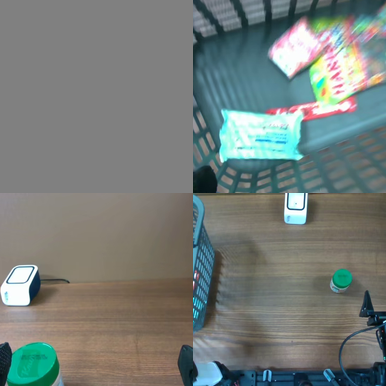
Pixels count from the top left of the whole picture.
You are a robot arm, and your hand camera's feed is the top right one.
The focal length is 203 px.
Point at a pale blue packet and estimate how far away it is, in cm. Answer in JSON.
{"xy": [262, 135], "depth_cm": 31.8}
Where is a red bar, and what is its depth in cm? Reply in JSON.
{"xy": [314, 109], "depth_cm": 34.0}
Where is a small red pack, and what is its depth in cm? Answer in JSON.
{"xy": [295, 47], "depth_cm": 30.4}
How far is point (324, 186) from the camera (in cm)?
26.0
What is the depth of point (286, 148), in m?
0.326
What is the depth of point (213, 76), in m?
0.310
